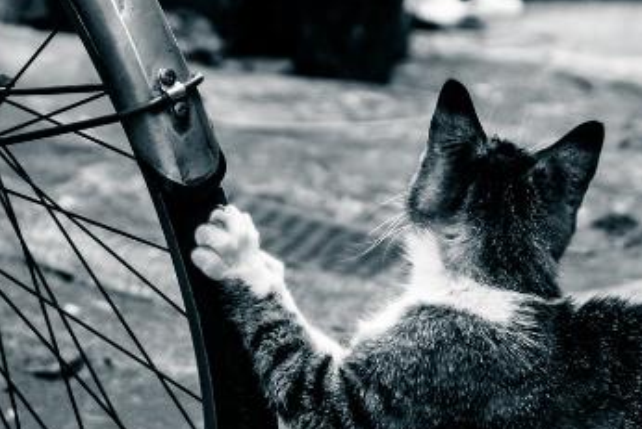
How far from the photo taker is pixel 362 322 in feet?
8.87

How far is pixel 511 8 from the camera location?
9635mm

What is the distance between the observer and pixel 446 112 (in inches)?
106

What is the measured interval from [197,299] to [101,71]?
1.03ft

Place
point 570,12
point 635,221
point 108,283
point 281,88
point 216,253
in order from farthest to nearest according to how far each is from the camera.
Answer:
1. point 570,12
2. point 281,88
3. point 635,221
4. point 108,283
5. point 216,253

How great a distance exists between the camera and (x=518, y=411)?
2.41 m

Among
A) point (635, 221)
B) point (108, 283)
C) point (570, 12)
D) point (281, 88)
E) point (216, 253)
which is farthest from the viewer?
point (570, 12)

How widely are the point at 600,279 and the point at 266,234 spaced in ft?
3.02

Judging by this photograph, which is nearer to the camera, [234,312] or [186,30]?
[234,312]

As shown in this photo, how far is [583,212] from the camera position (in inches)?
227

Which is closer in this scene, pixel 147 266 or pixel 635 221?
pixel 147 266

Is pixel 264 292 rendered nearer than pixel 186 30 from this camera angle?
Yes

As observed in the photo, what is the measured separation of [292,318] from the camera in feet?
8.18

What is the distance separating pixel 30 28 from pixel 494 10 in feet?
11.3

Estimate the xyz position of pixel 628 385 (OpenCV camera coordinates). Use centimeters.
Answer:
(39, 22, 241)

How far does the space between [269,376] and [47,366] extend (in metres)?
1.58

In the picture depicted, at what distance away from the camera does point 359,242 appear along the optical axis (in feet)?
17.0

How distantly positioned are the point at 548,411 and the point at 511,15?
7240mm

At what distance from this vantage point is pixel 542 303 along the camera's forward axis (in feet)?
8.44

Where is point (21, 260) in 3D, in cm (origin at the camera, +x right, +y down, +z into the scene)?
(-70, 11, 449)

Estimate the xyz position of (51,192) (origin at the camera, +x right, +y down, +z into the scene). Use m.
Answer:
(-0.71, -0.06, 5.02)

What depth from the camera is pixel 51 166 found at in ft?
17.0

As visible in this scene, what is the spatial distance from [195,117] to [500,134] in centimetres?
65
